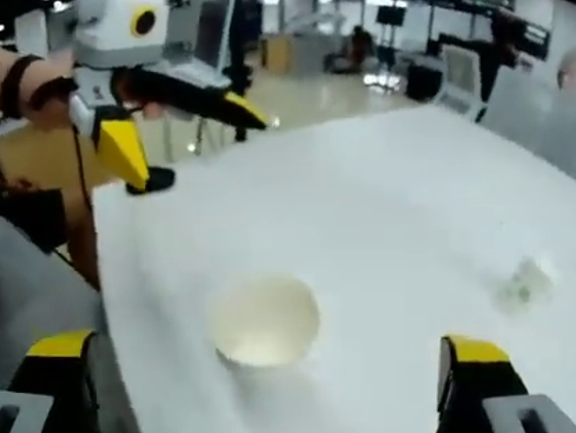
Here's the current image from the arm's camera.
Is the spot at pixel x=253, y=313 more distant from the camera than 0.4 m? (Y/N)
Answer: N
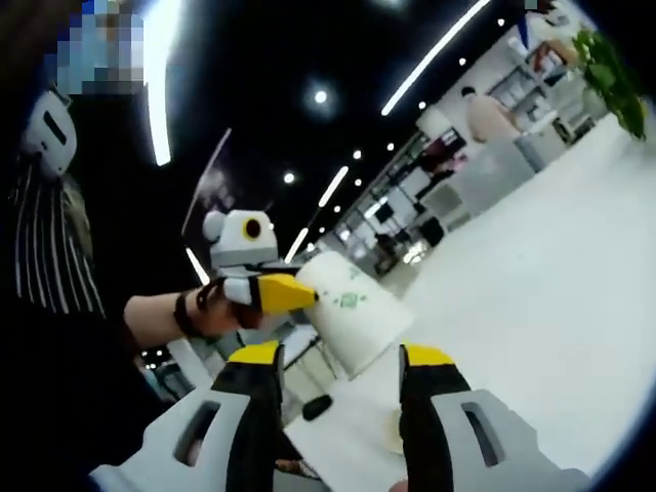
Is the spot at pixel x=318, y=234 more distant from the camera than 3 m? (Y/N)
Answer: Y
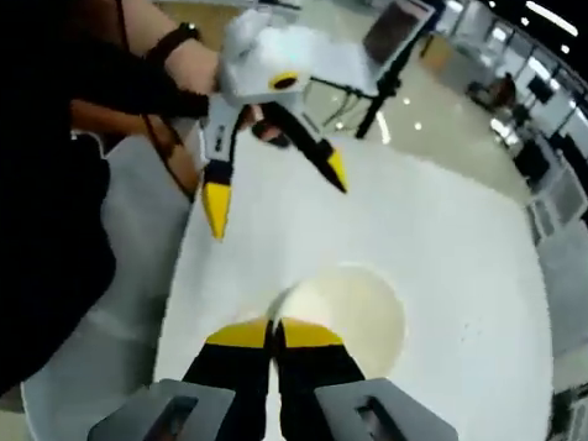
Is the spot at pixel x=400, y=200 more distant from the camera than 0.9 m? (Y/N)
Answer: N
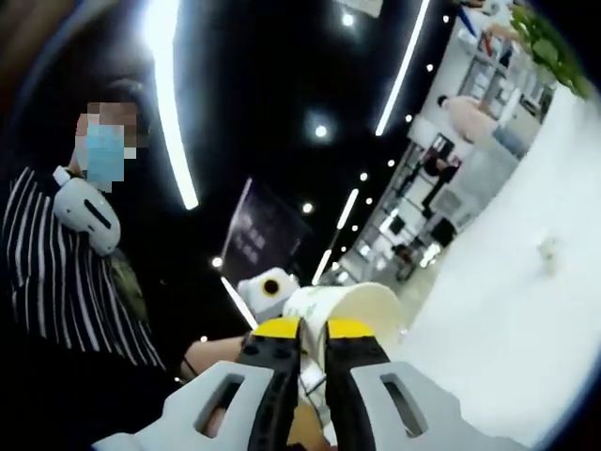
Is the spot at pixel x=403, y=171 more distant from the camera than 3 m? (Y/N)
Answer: Y
